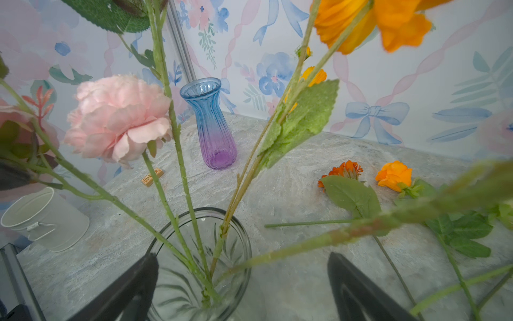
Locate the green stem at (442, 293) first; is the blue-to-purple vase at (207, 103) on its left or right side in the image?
left
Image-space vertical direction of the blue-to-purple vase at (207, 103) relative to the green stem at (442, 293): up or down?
up
